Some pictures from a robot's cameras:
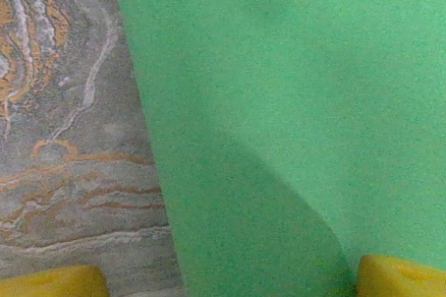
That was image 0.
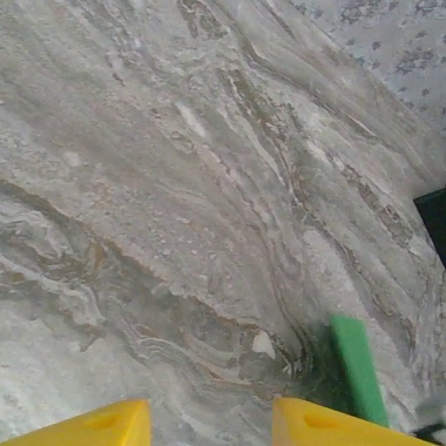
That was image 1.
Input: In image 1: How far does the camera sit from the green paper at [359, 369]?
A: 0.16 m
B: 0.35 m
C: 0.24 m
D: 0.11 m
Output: B: 0.35 m
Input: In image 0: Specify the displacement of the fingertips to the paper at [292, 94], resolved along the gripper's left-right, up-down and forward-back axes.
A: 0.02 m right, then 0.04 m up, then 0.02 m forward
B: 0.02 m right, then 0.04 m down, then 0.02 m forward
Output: A: 0.02 m right, then 0.04 m up, then 0.02 m forward
